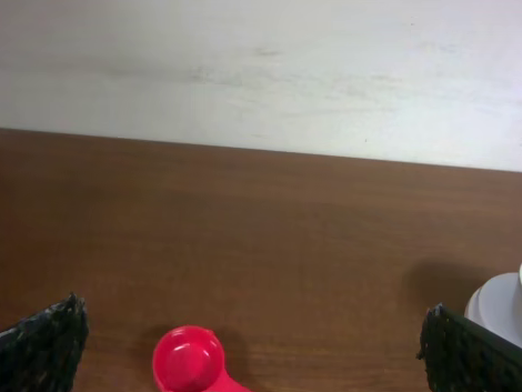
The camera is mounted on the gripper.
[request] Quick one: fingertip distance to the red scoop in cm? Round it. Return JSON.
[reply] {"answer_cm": 25}
